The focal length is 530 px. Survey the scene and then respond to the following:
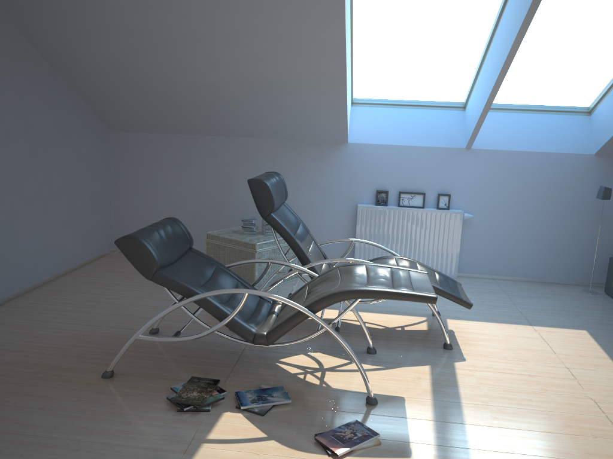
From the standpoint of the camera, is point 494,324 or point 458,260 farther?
point 458,260

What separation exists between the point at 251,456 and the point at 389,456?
2.33ft

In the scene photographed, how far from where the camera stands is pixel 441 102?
621 cm

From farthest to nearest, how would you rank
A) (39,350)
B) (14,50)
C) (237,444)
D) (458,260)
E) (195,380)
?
(458,260)
(14,50)
(39,350)
(195,380)
(237,444)

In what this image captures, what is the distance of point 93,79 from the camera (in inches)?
210

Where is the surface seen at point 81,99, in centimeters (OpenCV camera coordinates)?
(-244, -141, 576)

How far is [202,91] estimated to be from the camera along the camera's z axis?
536 centimetres

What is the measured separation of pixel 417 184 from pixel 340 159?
3.09 feet

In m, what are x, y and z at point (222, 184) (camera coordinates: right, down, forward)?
(-1.01, -0.55, 6.42)

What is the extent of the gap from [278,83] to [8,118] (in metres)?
2.41

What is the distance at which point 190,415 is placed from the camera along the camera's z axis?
306 centimetres

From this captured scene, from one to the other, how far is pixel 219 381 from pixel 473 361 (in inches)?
74.7

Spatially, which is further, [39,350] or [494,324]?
[494,324]

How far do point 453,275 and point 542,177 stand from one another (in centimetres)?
148

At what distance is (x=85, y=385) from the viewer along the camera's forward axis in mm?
3343

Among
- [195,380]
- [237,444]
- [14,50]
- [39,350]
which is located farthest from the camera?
[14,50]

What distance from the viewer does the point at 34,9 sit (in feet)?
14.3

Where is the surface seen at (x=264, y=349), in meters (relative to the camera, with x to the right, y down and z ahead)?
(-0.31, 0.91, 4.00)

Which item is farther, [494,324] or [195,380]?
[494,324]

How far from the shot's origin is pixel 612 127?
5453mm

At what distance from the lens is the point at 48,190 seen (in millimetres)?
5288

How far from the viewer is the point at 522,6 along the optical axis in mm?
4011

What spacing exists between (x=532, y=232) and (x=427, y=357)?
2.85m
